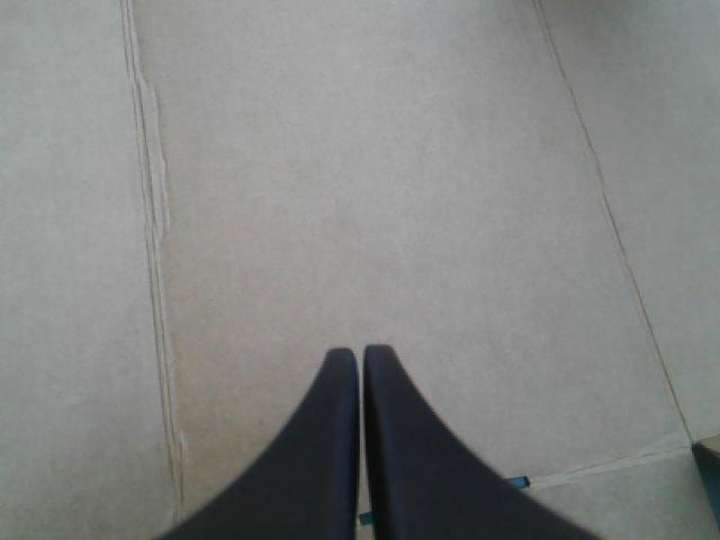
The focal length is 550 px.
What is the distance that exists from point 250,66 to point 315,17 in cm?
3.9

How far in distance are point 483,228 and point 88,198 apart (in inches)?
6.15

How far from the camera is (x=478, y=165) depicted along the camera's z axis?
23.6 centimetres

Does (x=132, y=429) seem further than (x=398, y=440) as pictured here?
Yes

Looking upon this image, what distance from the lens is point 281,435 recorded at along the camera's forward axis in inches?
3.26

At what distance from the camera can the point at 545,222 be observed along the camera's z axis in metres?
0.230

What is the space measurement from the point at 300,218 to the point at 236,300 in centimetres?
4.1

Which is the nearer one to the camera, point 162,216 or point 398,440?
point 398,440

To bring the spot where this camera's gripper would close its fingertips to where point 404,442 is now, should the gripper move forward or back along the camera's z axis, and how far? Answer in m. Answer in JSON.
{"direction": "back", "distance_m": 0.041}

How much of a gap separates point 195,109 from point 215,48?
0.031 m

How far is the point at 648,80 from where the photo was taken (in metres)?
0.257

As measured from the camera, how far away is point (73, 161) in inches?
8.73

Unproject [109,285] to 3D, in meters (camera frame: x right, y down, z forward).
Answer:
(-0.091, 0.016, 0.207)

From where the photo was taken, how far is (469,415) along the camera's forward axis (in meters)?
0.204

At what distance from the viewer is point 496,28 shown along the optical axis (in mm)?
259

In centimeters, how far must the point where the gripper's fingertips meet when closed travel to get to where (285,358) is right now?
9.0

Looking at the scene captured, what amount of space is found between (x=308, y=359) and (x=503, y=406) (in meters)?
0.074

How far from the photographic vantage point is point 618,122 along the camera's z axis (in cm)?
24.9

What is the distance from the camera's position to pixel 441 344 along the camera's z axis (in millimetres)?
211

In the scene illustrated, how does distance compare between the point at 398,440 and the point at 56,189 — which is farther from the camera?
the point at 56,189

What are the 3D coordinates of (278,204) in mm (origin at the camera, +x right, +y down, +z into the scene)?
(-31, -15, 223)

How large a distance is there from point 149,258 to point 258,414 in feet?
0.236

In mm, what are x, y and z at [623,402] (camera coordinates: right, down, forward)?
(100, 60, 210)

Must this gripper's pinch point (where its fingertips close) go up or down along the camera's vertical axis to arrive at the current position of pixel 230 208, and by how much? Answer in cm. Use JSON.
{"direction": "up", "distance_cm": 4.5}

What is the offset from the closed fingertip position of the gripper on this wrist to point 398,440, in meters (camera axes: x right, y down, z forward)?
(0.005, -0.003, -0.040)
